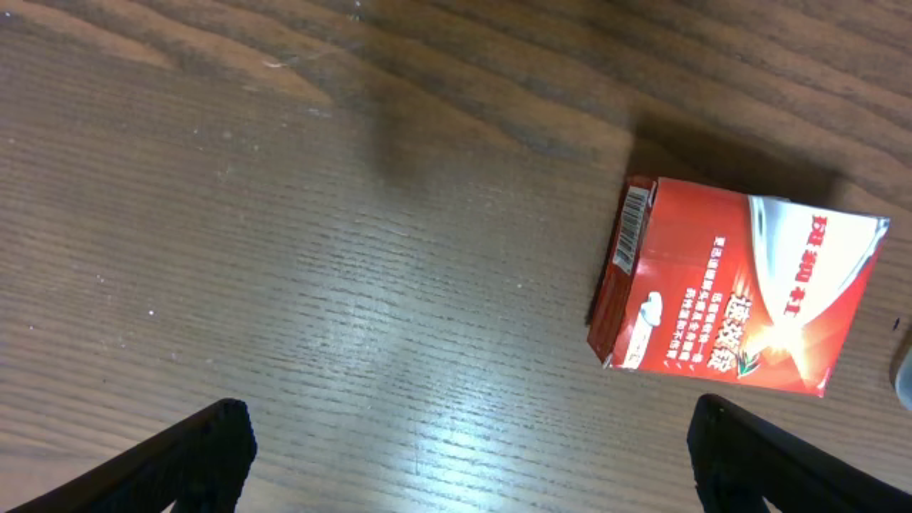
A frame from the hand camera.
The small red box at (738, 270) lies roughly 12.0 cm from the fingertips.
